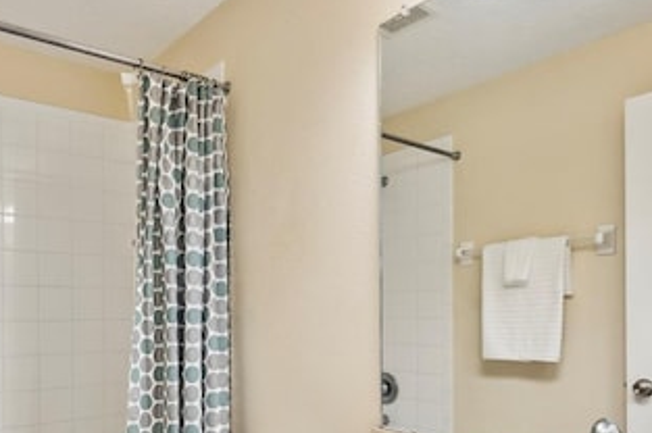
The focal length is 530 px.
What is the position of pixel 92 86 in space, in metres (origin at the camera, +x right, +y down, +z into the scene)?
(-1.21, -0.67, 2.62)

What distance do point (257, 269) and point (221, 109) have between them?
1.98 feet

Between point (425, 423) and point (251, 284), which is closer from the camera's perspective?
point (425, 423)

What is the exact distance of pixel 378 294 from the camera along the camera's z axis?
59.4 inches

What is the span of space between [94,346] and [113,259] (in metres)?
0.45

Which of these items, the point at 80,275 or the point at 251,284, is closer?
the point at 251,284

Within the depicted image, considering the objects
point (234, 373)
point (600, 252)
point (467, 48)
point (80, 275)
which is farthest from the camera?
point (80, 275)

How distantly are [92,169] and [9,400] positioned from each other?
1185 mm

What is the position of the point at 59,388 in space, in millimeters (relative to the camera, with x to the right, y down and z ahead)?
(-1260, 806, 2188)

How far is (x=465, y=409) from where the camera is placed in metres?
1.32

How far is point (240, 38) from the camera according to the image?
80.5 inches

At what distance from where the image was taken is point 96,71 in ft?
8.68

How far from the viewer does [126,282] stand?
2518 millimetres

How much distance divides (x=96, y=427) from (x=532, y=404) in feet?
6.45

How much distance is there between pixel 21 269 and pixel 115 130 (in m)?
0.88

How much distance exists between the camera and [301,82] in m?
1.79

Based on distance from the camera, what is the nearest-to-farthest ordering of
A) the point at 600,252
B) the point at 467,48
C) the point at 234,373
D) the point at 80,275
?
the point at 600,252 < the point at 467,48 < the point at 234,373 < the point at 80,275

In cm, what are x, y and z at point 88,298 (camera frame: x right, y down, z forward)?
(-117, 40, 237)

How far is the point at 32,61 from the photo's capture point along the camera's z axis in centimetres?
239

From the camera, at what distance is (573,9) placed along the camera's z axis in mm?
1328

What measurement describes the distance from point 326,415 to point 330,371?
0.13 m

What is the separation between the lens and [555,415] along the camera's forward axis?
1.20m

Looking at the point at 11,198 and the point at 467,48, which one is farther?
the point at 11,198
